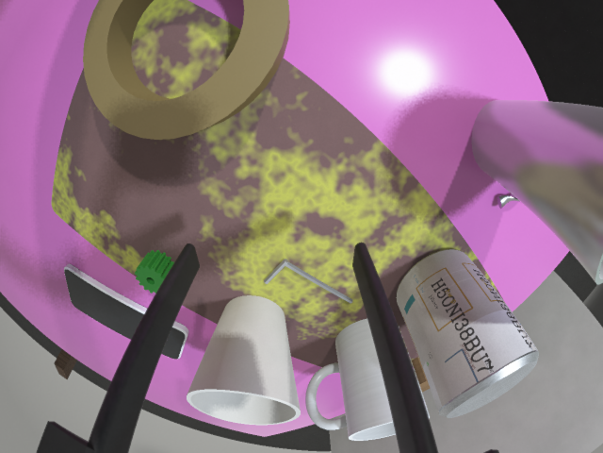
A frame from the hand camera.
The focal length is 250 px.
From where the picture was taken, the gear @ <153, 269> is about 148 mm away.
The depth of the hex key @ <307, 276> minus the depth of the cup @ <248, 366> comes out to 50 mm.
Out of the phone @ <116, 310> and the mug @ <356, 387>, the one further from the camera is the phone.
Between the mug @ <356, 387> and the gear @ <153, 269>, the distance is 173 mm.
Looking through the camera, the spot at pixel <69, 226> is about 151 mm away.
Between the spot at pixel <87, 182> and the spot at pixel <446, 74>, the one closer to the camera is the spot at pixel <446, 74>.
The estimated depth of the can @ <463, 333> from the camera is 109 mm.
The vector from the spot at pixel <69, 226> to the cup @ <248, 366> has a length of 197 mm.
